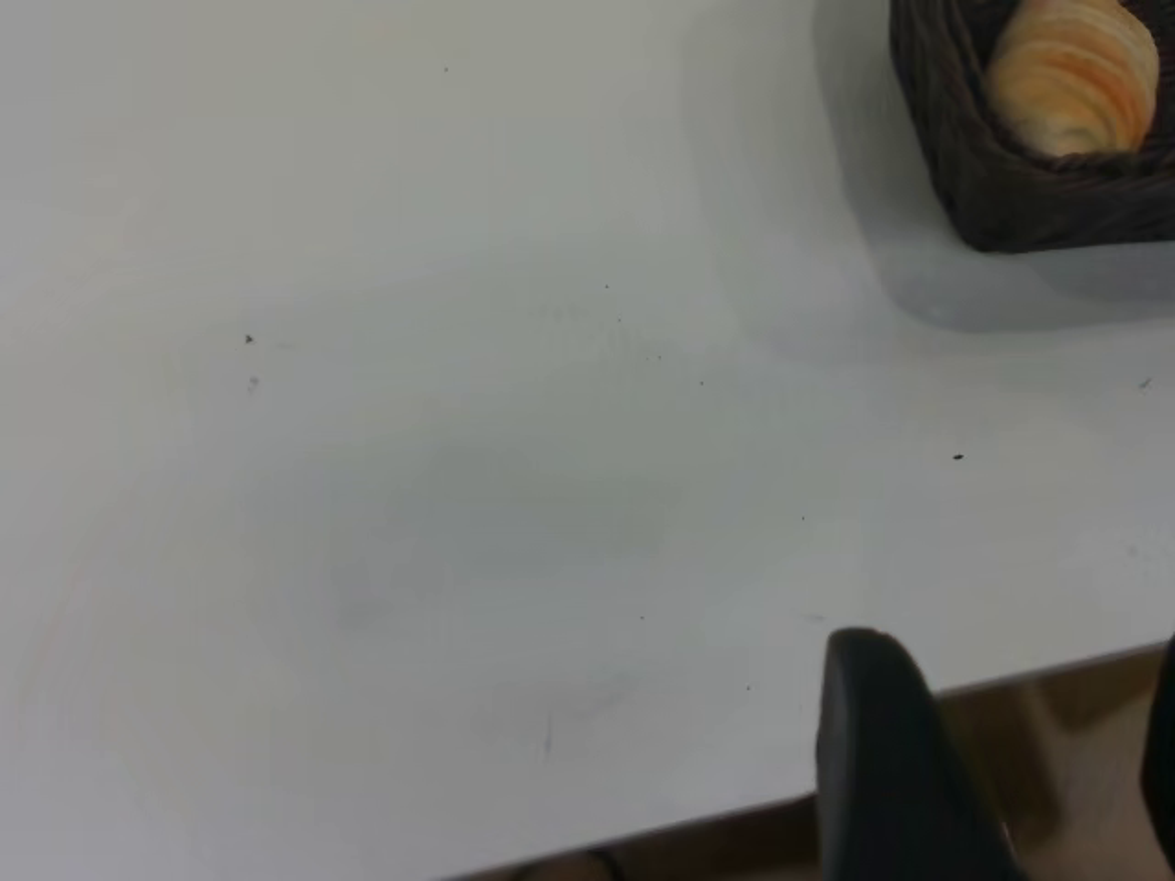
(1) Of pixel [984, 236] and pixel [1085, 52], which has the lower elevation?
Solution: pixel [984, 236]
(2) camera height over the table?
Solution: 42.7 centimeters
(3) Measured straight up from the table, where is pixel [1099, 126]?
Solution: 5.8 centimeters
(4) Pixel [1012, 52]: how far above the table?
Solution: 4.6 centimeters
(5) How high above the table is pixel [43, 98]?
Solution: 0.0 centimeters
